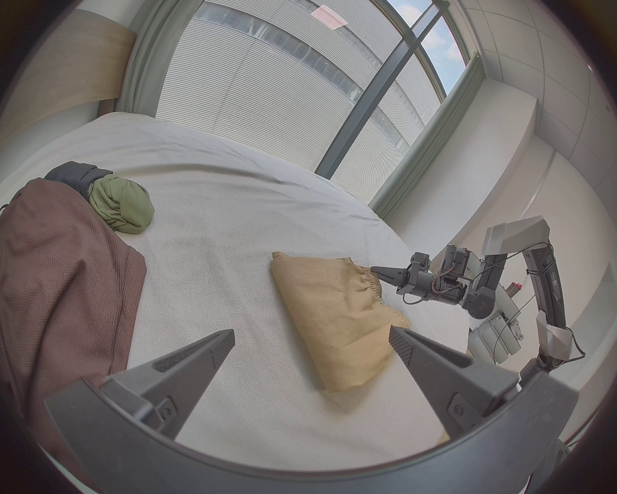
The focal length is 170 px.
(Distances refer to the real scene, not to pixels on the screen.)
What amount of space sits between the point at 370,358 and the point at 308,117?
4.744ft

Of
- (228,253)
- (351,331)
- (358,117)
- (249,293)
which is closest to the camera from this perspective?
(351,331)

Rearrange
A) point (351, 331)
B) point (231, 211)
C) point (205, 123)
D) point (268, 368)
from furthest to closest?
1. point (205, 123)
2. point (231, 211)
3. point (351, 331)
4. point (268, 368)

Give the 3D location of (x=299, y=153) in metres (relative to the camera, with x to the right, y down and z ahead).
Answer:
(-0.076, -0.777, 1.262)

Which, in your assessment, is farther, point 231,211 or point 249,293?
point 231,211

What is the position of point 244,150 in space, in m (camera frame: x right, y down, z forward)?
(-0.351, -0.531, 0.798)

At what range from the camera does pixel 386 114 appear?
3.774ft

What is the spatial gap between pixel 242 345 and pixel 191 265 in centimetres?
13.0

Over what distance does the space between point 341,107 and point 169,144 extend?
1286mm

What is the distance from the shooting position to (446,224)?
1.490 metres

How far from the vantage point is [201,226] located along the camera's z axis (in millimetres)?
262

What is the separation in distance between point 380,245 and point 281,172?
0.596 m

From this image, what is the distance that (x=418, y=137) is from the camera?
1.352 meters

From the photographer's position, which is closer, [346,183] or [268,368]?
[268,368]

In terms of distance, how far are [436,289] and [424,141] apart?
182.4 centimetres

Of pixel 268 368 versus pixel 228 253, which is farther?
pixel 228 253

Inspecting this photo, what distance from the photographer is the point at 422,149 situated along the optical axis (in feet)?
4.543

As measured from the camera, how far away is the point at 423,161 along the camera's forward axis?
4.895 ft

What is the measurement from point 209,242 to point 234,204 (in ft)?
0.483

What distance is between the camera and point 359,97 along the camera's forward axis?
3.541ft

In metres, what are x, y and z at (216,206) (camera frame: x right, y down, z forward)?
(-0.197, -0.087, 0.322)

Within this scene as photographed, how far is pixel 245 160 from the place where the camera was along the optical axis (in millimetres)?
667

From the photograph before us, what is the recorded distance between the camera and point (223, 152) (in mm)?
596
